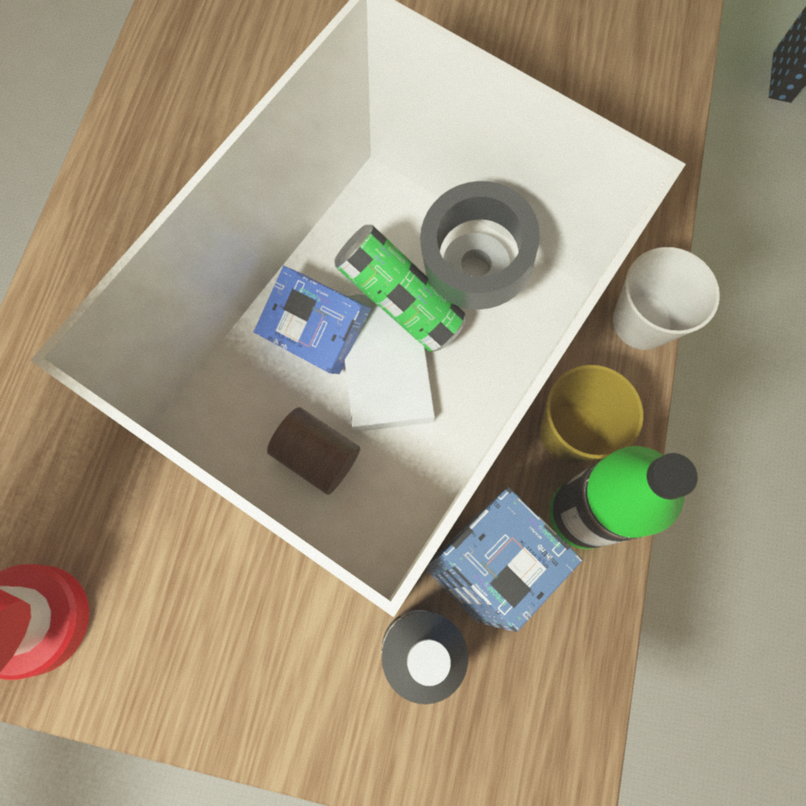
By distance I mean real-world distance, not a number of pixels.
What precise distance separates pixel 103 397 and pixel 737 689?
55.02 inches

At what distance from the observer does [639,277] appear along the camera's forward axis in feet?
2.289

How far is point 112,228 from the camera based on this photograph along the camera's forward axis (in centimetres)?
74.0

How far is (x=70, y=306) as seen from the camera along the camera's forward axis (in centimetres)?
71.4

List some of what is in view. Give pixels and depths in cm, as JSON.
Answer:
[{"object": "box", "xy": [387, 375], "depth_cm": 67.5}]

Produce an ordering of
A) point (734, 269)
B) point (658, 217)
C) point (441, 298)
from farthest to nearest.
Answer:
point (734, 269)
point (658, 217)
point (441, 298)

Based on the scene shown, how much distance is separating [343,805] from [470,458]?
0.329 m

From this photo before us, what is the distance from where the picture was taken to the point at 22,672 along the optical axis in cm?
58.3

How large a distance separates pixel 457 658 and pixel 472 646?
12.6 centimetres

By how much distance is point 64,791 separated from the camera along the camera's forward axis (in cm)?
132.6

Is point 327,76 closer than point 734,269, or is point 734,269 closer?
point 327,76

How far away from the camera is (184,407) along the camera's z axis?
684mm

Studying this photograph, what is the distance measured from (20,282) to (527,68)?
62.1cm

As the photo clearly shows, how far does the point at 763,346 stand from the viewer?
162.6 cm

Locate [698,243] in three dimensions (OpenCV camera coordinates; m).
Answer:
(0.733, -0.395, 1.697)

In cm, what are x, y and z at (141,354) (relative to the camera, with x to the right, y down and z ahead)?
(-22.1, -4.1, 57.9)

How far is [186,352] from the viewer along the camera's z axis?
65.0 cm

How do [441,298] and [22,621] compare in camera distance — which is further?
[441,298]
